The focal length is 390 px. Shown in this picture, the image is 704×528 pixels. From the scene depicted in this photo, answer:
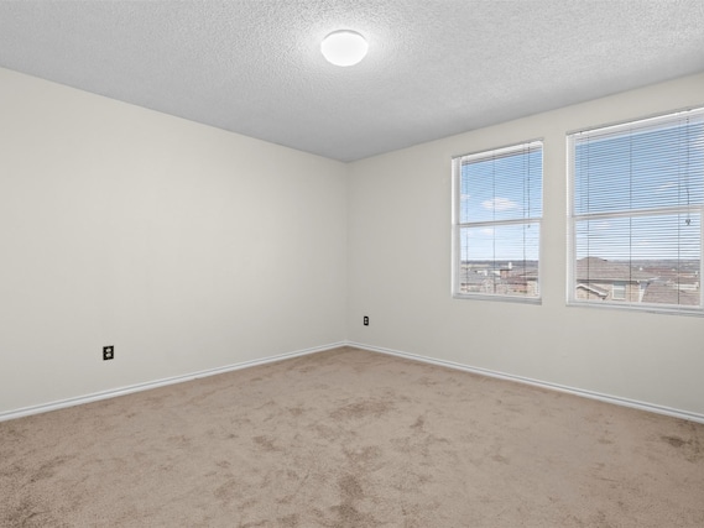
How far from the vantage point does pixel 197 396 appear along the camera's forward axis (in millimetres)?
3342

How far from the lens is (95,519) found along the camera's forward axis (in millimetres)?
1724

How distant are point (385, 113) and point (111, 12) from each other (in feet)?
7.32

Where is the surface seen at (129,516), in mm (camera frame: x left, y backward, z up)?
(1008, -1755, -1141)

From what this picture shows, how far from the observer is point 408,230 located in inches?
187

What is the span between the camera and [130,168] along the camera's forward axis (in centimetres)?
344

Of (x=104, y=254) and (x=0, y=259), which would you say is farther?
(x=104, y=254)

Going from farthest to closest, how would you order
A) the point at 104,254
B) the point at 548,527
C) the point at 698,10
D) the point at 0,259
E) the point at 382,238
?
the point at 382,238, the point at 104,254, the point at 0,259, the point at 698,10, the point at 548,527

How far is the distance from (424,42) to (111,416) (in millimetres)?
3402

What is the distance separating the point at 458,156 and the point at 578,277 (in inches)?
67.7

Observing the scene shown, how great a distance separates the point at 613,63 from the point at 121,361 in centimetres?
446

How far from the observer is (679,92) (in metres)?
3.02

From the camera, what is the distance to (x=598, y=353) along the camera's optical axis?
11.1 feet

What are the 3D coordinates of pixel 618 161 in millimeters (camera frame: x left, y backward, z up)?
(-2208, -3339, 855)

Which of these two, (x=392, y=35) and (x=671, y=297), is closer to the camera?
(x=392, y=35)

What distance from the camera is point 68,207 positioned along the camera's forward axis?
3.08m

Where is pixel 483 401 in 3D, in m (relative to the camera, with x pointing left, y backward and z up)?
(-1.08, -3.28, -1.13)

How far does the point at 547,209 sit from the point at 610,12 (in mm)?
1734

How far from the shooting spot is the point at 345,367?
4312 millimetres

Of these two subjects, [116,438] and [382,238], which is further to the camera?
[382,238]

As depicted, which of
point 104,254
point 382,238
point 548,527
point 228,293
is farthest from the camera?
point 382,238

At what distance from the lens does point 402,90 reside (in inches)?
126

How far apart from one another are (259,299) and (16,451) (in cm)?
245
